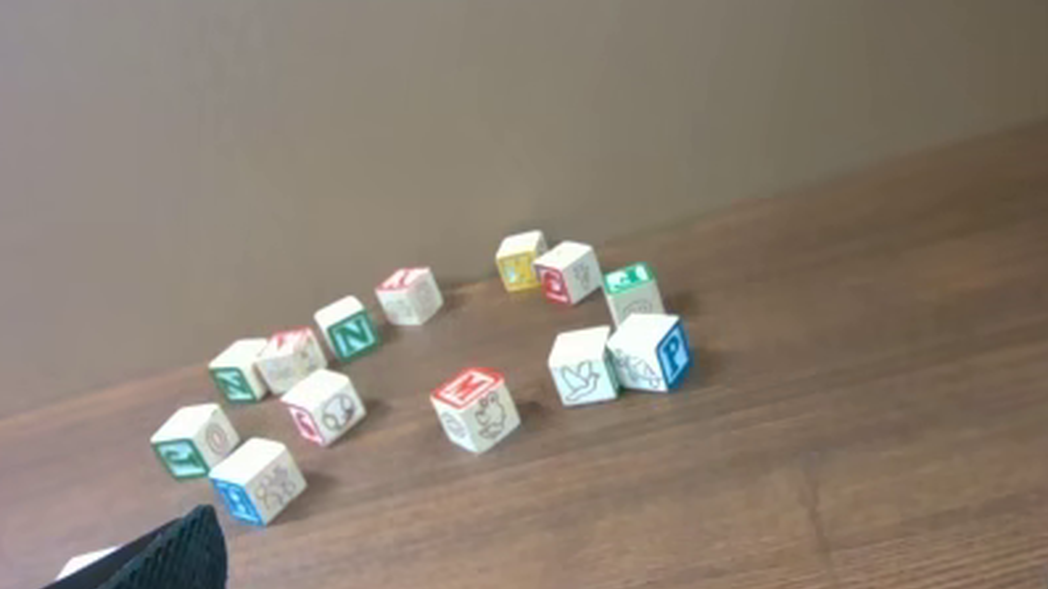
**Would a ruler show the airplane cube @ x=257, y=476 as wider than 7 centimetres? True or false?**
False.

